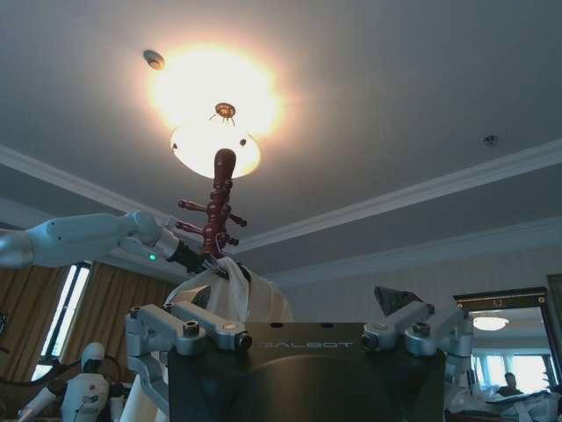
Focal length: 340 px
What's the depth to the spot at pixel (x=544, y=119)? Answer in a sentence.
I'd say 2.20 metres.
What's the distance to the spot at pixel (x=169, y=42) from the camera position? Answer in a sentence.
That's 1.93 metres.
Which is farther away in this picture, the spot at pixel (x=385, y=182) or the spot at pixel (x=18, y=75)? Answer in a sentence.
The spot at pixel (x=385, y=182) is the farther one.
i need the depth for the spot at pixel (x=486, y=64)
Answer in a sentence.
That's 1.86 metres.
